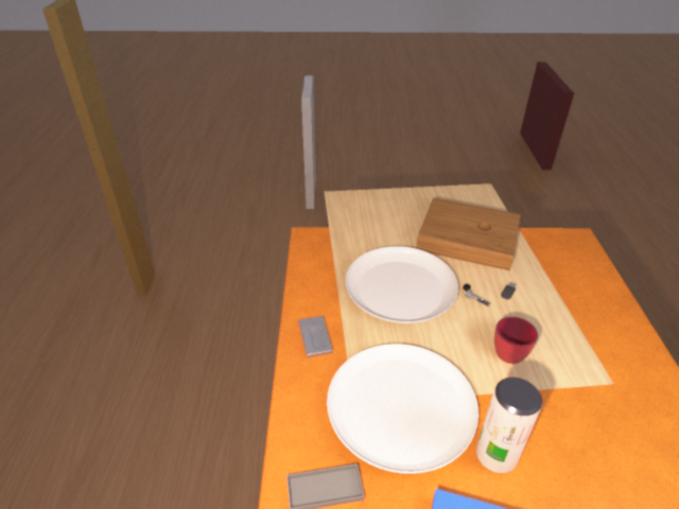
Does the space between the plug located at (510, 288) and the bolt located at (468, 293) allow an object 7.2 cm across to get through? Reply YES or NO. NO
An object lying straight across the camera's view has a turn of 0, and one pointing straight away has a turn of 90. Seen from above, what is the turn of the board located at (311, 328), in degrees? Roughly 77 deg
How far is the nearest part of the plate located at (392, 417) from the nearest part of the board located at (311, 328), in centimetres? Roughly 3.8 cm
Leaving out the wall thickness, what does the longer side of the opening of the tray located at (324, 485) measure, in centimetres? Roughly 8.7 cm
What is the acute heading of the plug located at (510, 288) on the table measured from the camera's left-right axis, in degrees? Roughly 57 deg
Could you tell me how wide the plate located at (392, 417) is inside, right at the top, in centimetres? Roughly 20.4 cm
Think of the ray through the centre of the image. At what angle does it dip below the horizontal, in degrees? Roughly 39 deg
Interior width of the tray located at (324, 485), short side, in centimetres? Roughly 4.0 cm
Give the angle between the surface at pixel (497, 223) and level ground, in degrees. Roughly 1 deg
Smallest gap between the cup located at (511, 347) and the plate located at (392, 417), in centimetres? Roughly 7.4 cm
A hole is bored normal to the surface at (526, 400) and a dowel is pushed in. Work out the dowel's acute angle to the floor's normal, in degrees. Roughly 0 deg
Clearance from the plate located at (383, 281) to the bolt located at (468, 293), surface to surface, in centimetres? Roughly 1.6 cm
